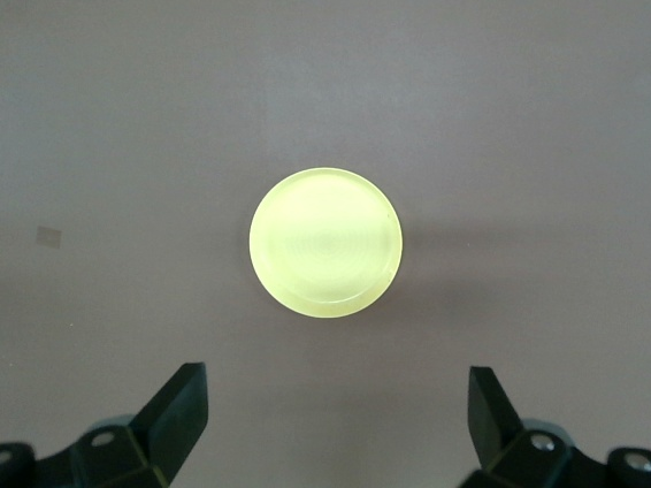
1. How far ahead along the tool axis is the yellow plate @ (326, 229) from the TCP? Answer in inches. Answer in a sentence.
Along where the gripper points, the separation between its tips and the yellow plate @ (326, 229) is 15.5 in.
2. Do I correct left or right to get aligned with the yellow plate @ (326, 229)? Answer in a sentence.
From the hand's current position, the yellow plate @ (326, 229) is to the left.
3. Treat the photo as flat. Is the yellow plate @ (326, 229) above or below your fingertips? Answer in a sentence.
The yellow plate @ (326, 229) appears above the fingertips in the photo.
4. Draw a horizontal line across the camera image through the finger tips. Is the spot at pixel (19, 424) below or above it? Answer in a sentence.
In the camera image, the spot at pixel (19, 424) is below the finger tips.
